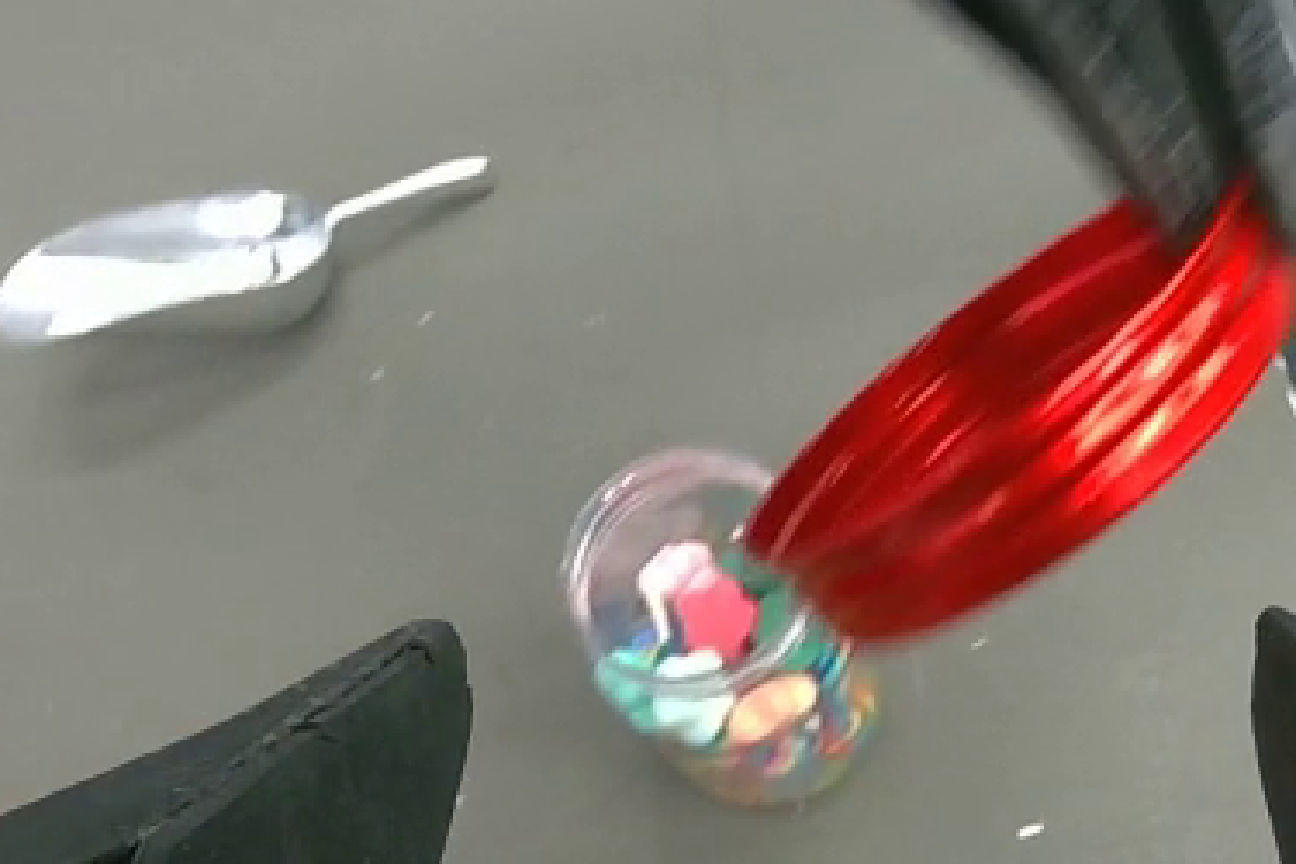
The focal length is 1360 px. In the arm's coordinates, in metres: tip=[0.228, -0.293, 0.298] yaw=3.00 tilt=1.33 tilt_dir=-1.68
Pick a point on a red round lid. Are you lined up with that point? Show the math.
Red round lid: pixel (1052, 406)
Spot straight below the gripper: (852, 652)
Gap right in the picture ≈ 0.024 m
Gap up in the picture ≈ 0.010 m
Picture right, in the arm's axes = (cos(yaw), sin(yaw)) = (cos(3.00), sin(3.00)) = (-0.990, 0.141)
Picture up, in the arm's axes = (-sin(yaw), cos(yaw)) = (-0.141, -0.990)
Move = gap right × picture right + gap up × picture up = 0.024 × (-0.990, 0.141) + 0.010 × (-0.141, -0.990) = (-0.025, -0.007) m
Goal = tip + move = (0.228, -0.293) + (-0.025, -0.007) = (0.203, -0.300) m
Distance to move = √((-0.025)² + (-0.007)²) = 0.026 m
Lined up (within 0.02 m)? 0.026 ≥ 0.02, so no
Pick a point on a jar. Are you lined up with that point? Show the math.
Jar: pixel (706, 651)
Spot straight below the gripper: (852, 652)
Gap right in the picture ≈ -0.072 m
Gap up in the picture ≈ 0.067 m
Picture right, in the arm's axes = (cos(yaw), sin(yaw)) = (cos(3.00), sin(3.00)) = (-0.990, 0.141)
Picture up, in the arm's axes = (-sin(yaw), cos(yaw)) = (-0.141, -0.990)
Move = gap right × picture right + gap up × picture up = -0.072 × (-0.990, 0.141) + 0.067 × (-0.141, -0.990) = (0.062, -0.076) m
Goal = tip + move = (0.228, -0.293) + (0.062, -0.076) = (0.290, -0.369) m
Distance to move = √(0.062² + (-0.076)²) = 0.098 m
Lined up (within 0.02 m)? 0.098 ≥ 0.02, so no
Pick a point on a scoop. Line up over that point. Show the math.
Scoop: pixel (216, 260)
Spot straight below the gripper: (852, 652)
Gap right in the picture ≈ -0.278 m
Gap up in the picture ≈ 0.241 m
Picture right, in the arm's axes = (cos(yaw), sin(yaw)) = (cos(3.00), sin(3.00)) = (-0.990, 0.141)
Picture up, in the arm's axes = (-sin(yaw), cos(yaw)) = (-0.141, -0.990)
Move = gap right × picture right + gap up × picture up = -0.278 × (-0.990, 0.141) + 0.241 × (-0.141, -0.990) = (0.241, -0.278) m
Goal = tip + move = (0.228, -0.293) + (0.241, -0.278) = (0.469, -0.571) m
Distance to move = √(0.241² + (-0.278)²) = 0.368 m
Already lined up (within 0.02 m)? 0.368 ≥ 0.02, so no
